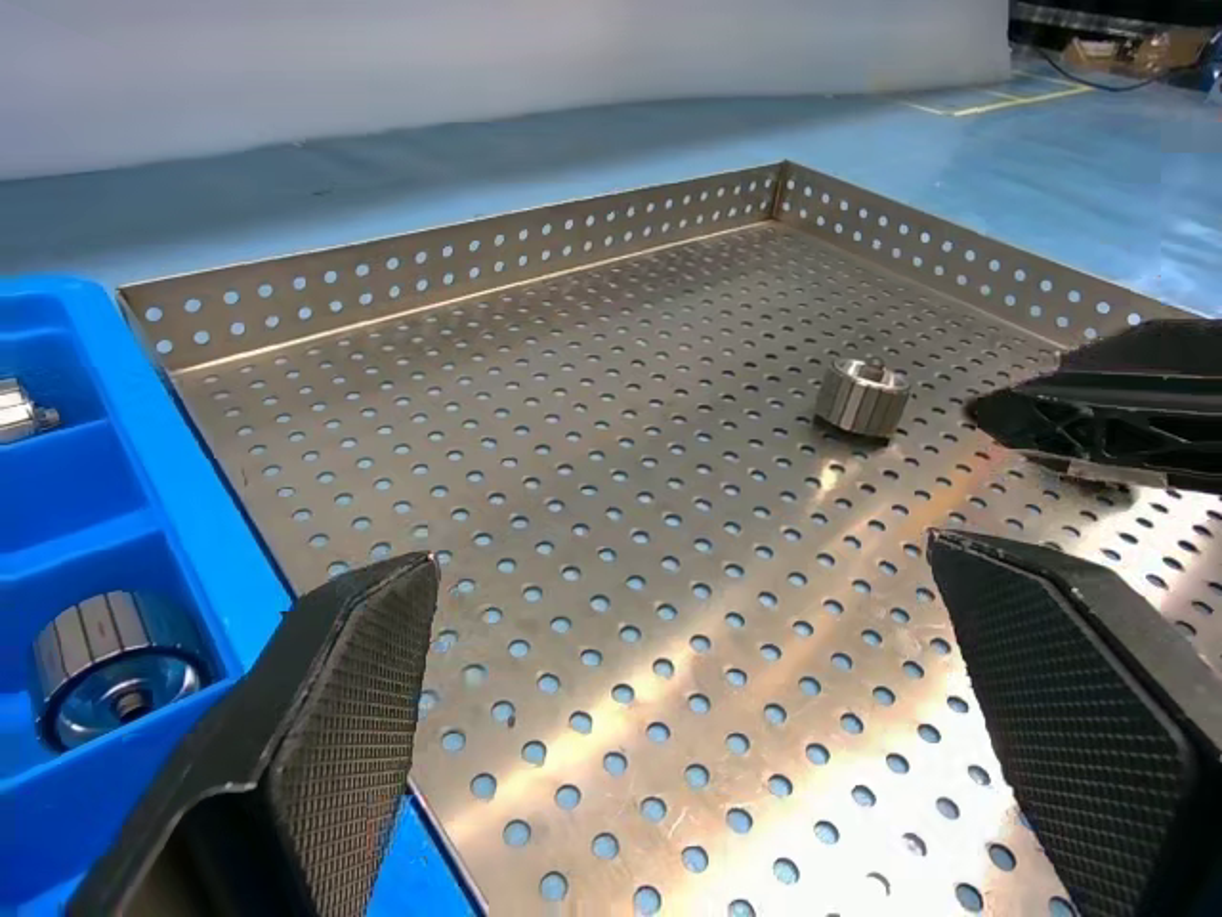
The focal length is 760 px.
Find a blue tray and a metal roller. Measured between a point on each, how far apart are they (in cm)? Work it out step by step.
Blue tray: pixel (117, 501), depth ≈ 24.0 cm
Metal roller: pixel (863, 396), depth ≈ 30.4 cm
Gap across the image ≈ 26.3 cm
Depth gap = 30.4 − 24.0 = 6.4 cm
Straight-line distance = √(gap across the image² + depth gap²) = √(26.3² + 6.4²) = 27.1 cm
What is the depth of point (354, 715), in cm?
7.5
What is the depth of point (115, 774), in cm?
15.1
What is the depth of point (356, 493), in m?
0.27
